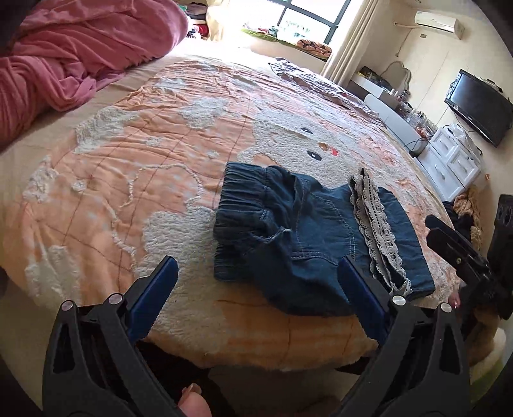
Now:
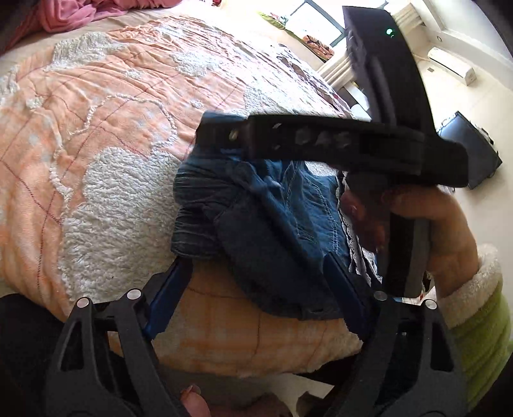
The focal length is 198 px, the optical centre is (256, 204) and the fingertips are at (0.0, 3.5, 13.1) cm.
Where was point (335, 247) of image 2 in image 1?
[352, 251]
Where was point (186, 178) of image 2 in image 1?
[219, 228]
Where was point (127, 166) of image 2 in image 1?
[171, 224]
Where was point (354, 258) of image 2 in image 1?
[374, 256]
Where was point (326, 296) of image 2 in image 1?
[342, 300]
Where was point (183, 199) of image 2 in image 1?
[218, 240]
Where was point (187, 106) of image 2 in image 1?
[205, 159]
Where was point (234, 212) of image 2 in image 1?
[258, 249]
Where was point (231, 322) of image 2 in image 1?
[266, 323]
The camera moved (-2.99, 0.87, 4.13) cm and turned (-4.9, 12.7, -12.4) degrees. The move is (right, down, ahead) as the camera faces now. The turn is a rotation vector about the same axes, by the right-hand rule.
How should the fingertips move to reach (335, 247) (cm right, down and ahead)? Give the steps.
Match in image 1: (352, 251)
Lens distortion: too large to triangulate
Depth ≈ 19.6 cm
Right of the camera ≈ 8.4 cm
Down from the camera ≈ 4.6 cm
Offset = (right, down, depth) - fingertips = (8.4, 4.6, 19.6) - (0.0, 3.5, 13.1) = (8.4, 1.1, 6.5) cm
Between the fingers? no
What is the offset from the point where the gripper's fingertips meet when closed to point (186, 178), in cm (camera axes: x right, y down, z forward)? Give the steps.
Match in image 1: (219, 228)
Lens distortion: too large to triangulate
Depth ≈ 11.2 cm
Right of the camera ≈ -4.2 cm
Down from the camera ≈ -1.5 cm
Offset = (right, down, depth) - fingertips = (-4.2, -1.5, 11.2) - (0.0, 3.5, 13.1) = (-4.2, -5.0, -1.9) cm
Between the fingers? no
